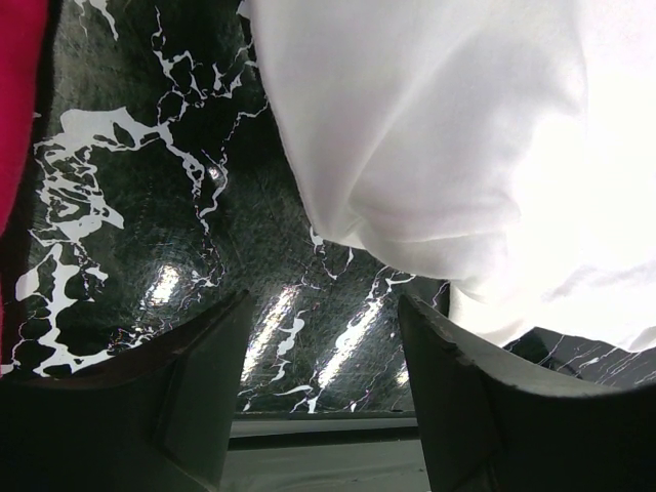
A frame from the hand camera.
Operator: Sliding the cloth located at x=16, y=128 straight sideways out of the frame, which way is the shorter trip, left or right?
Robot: left
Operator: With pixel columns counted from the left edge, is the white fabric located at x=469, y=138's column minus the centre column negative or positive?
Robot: positive
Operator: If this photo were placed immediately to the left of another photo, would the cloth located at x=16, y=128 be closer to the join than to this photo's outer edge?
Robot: no
